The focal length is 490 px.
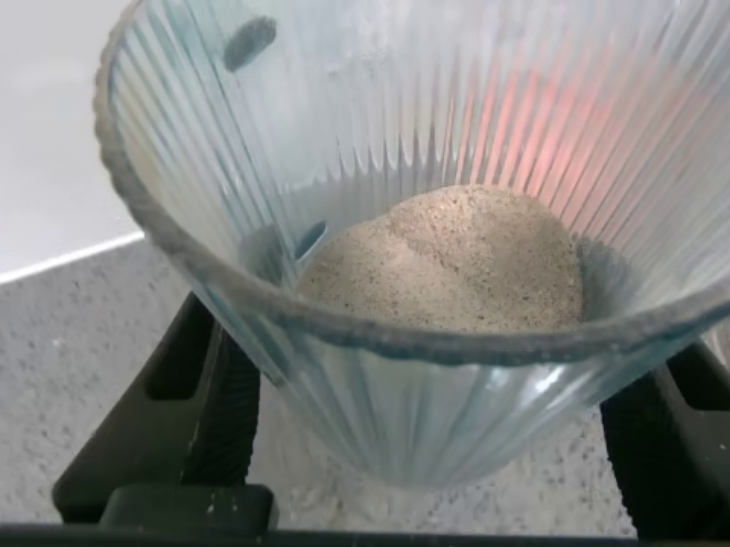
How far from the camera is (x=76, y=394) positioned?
297mm

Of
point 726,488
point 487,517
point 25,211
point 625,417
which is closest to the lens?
point 726,488

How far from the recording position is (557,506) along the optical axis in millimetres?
236

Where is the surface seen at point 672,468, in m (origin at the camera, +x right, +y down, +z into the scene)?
(0.048, 0.030, 0.074)

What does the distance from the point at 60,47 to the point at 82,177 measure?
0.082 meters

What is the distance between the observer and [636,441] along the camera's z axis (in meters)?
0.087

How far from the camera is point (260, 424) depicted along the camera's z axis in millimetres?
275

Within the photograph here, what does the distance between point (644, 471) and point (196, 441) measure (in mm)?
74

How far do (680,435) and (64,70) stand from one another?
282mm

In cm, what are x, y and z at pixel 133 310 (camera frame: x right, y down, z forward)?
(-14.9, 2.4, 31.9)

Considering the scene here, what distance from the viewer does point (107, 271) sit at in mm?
336

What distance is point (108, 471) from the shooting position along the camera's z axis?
0.221 ft

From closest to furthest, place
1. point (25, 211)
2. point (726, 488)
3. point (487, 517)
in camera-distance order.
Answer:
1. point (726, 488)
2. point (487, 517)
3. point (25, 211)

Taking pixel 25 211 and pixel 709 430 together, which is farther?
pixel 25 211

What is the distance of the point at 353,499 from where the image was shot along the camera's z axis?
0.251 meters

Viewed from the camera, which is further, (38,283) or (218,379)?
(38,283)

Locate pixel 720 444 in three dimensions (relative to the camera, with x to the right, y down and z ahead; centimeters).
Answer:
(5.2, 2.5, 7.0)

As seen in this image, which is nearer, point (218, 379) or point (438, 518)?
point (218, 379)

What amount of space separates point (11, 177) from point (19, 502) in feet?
0.589

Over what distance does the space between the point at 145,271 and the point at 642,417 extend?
31.7 centimetres

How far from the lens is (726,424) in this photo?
7.2 centimetres

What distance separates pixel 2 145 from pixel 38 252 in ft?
0.305

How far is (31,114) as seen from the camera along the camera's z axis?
25.1 centimetres
